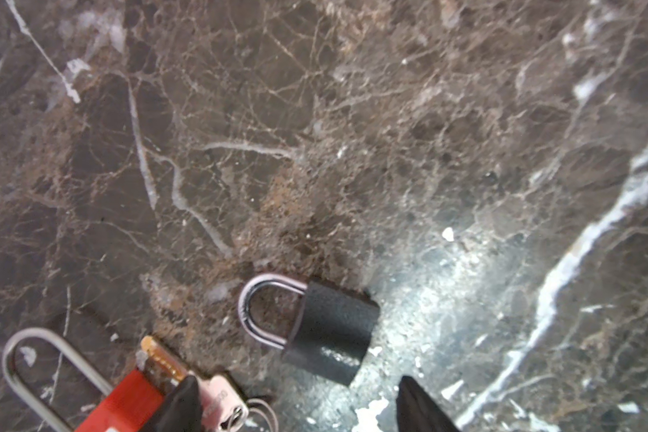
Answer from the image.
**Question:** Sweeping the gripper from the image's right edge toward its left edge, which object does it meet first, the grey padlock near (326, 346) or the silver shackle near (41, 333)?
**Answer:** the grey padlock

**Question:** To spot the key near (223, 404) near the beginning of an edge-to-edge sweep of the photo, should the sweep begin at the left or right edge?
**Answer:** left

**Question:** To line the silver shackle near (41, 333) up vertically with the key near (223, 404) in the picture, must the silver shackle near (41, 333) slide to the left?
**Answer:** no

